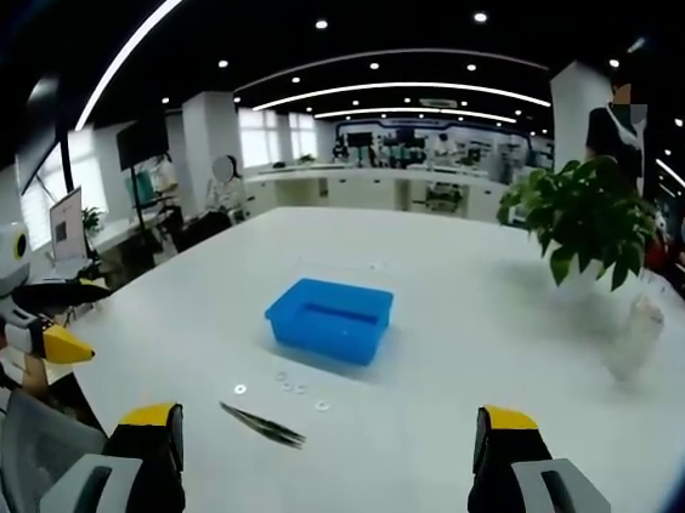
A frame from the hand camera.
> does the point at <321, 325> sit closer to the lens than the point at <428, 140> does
yes
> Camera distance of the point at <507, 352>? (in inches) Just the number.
12.5
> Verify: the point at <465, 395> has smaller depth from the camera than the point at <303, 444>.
no
